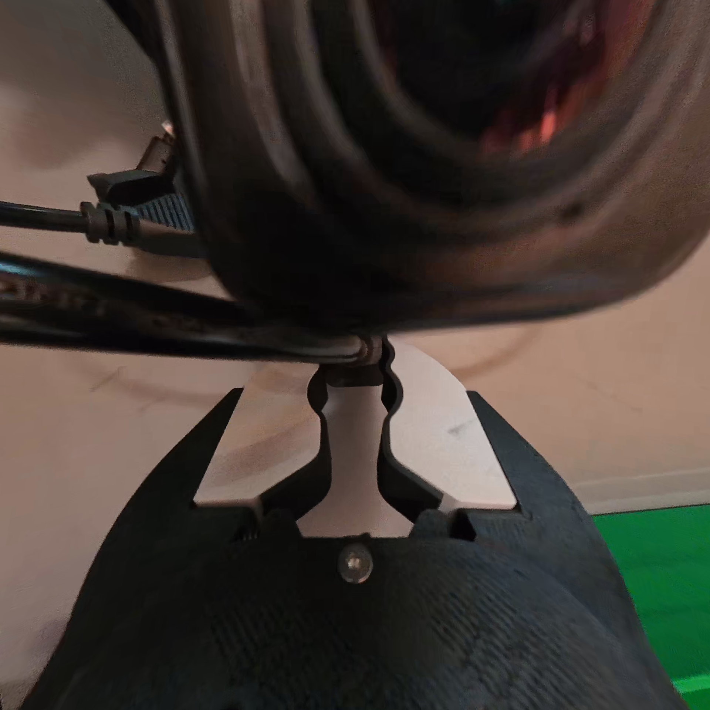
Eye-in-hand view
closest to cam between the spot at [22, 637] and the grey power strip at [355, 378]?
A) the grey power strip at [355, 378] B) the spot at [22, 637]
A
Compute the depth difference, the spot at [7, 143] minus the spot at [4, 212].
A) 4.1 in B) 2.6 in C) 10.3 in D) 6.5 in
B
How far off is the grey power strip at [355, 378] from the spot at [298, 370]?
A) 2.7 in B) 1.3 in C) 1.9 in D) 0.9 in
C
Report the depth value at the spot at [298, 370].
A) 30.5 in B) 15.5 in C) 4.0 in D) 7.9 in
C
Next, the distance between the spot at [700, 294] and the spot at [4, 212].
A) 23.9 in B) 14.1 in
B
